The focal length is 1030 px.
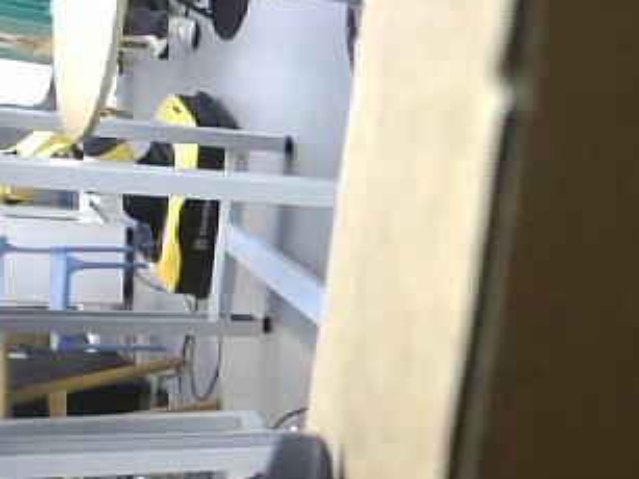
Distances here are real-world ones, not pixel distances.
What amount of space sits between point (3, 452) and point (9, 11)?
158.2 centimetres

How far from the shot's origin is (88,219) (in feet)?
16.46

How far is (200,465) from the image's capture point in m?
2.27

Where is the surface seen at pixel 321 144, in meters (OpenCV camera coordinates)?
(0.006, -0.274, 2.965)

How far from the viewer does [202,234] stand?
3.65 metres

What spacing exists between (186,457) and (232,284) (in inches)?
47.07

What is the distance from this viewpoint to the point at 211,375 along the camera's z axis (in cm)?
377.7

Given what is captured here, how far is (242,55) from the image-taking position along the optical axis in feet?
12.04

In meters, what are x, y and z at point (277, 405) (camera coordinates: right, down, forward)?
(-0.125, 0.501, 3.108)

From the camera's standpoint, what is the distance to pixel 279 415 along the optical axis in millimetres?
3101

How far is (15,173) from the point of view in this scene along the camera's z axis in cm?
194.9

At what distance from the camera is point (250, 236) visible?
10.368 feet

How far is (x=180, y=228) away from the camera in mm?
3647

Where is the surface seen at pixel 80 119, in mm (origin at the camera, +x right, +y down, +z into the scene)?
(-545, -273, 2365)
